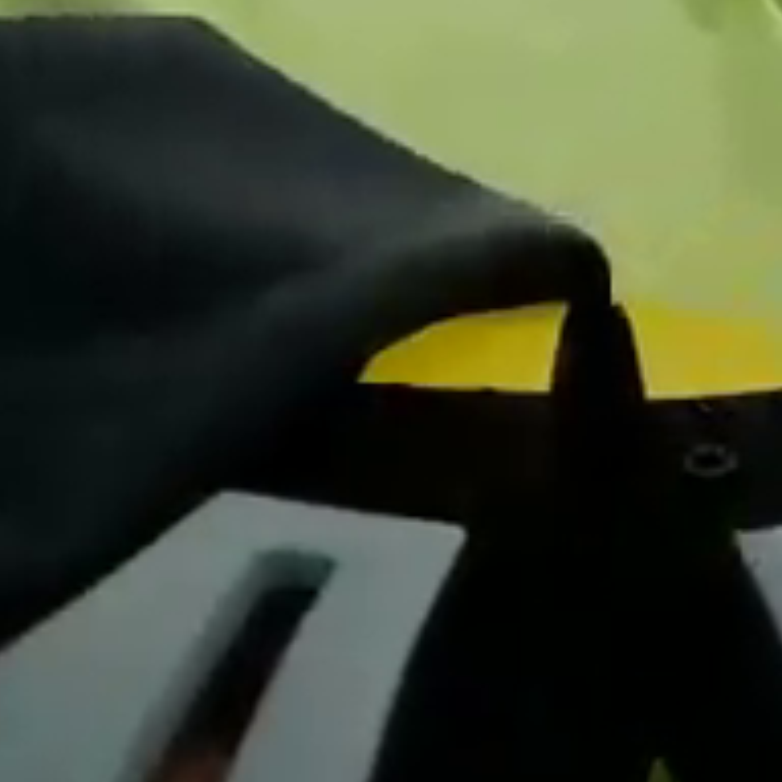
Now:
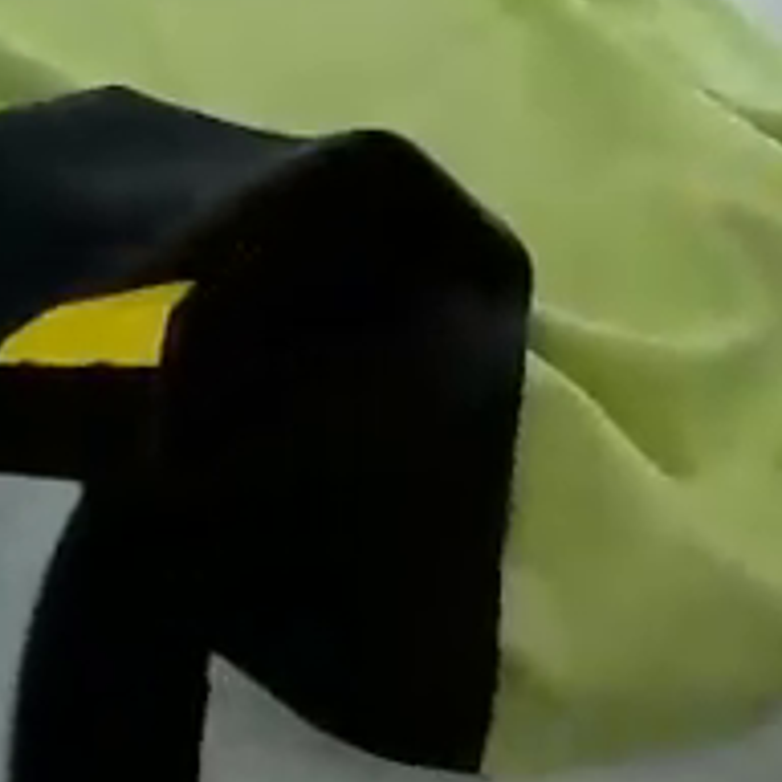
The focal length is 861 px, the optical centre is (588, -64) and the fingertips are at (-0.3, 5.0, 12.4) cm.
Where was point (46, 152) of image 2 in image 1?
[61, 105]
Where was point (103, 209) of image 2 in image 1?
[144, 228]
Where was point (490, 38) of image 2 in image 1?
[677, 51]
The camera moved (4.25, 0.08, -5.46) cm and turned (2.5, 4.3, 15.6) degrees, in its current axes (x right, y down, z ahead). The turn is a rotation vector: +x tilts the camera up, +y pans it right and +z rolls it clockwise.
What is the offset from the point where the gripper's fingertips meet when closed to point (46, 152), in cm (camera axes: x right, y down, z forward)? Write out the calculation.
Same point in image 1: (61, 105)
Lens distortion: large, but it mostly cancels out here
Without the rotation = (61, 105) rotated by (-2.5, -4.3, -15.6) degrees = (36, 307)
Shift in y = 307 - 152 = 155 px
Pixels from centre = 307 - (-64) = 371 px
Depth = (focal length * move down - pixels from centre * move ahead) / shift = (861 * 0.08 - 371 * (-5.46)) / 155 = (68.88 - (-2025.66)) / 155 = 2094.54 / 155 = 13.5 cm
Right of the camera: about -10.2 cm
Down from the camera: about 4.1 cm
From the fingertips = (right, down, depth) - fingertips = (-10.2, 4.1, 13.5) - (-0.3, 5.0, 12.4) = (-9.9, -0.9, 1.1) cm
Between the fingers? no
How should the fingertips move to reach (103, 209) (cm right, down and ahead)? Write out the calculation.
Same point in image 1: (144, 228)
Lens distortion: large, but it mostly cancels out here
Without the rotation = (144, 228) rotated by (-2.5, -4.3, -15.6) degrees = (158, 408)
Shift in y = 408 - 209 = 199 px
Pixels from centre = 408 - (-64) = 472 px
Depth = (focal length * move down - pixels from centre * move ahead) / shift = (861 * 0.08 - 472 * (-5.46)) / 199 = (68.88 - (-2577.12)) / 199 = 2646 / 199 = 13.3 cm
Right of the camera: about -8.8 cm
Down from the camera: about 5.0 cm
From the fingertips = (right, down, depth) - fingertips = (-8.8, 5.0, 13.3) - (-0.3, 5.0, 12.4) = (-8.5, 0.0, 0.9) cm
Between the fingers? no
